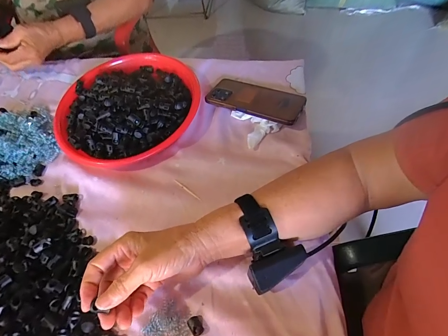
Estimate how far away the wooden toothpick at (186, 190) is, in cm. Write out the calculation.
Opposite edges: (174, 179), (200, 200)
True span parallel to the image plane ≈ 4.9 cm
Span in the image = √((200 - 174)² + (200 - 179)²) = 33 px
Focal length ≈ 260 px
Depth = focal length × true span / span in the image = 260 × 4.9 / 33 = 38.6 cm
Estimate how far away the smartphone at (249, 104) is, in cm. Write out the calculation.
Opposite edges: (211, 90), (301, 112)
True span parallel to the image plane ≈ 16.3 cm
Span in the image = √((301 - 211)² + (112 - 90)²) = 93 px
Depth = focal length × true span / span in the image = 260 × 16.3 / 93 = 45.6 cm
